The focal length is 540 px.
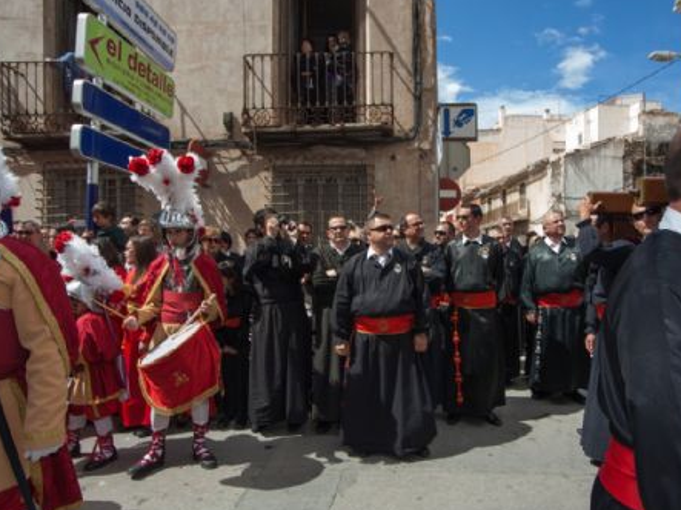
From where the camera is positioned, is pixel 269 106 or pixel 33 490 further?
pixel 269 106

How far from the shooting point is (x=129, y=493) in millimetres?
3924

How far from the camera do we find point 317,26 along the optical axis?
41.2ft

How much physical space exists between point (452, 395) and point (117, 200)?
704cm

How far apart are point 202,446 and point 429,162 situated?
252 inches

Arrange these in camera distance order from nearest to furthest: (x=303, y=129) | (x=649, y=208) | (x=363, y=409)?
(x=649, y=208) → (x=363, y=409) → (x=303, y=129)

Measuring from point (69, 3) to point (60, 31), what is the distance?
0.62m

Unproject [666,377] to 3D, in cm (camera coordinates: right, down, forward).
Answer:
(70, 26, 109)

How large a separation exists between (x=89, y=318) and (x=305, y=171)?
18.0 ft

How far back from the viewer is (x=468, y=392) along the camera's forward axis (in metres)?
5.33

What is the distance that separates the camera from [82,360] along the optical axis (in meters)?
4.39

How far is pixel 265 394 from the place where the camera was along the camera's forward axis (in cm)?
514

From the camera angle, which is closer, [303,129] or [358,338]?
[358,338]

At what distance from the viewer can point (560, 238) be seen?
616cm

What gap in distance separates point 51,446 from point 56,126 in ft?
29.2

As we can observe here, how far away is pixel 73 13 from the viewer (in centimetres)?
1026

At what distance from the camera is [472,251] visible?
18.2ft

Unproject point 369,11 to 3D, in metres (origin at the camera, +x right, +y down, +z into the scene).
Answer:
(0.53, -4.23, 9.39)

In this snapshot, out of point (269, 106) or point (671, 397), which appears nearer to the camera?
point (671, 397)

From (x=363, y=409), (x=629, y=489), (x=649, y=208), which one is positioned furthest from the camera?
(x=363, y=409)

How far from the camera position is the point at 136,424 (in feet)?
17.4

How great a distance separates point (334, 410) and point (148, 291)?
6.66 ft

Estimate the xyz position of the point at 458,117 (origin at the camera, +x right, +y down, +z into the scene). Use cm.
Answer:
(207, -238, 923)
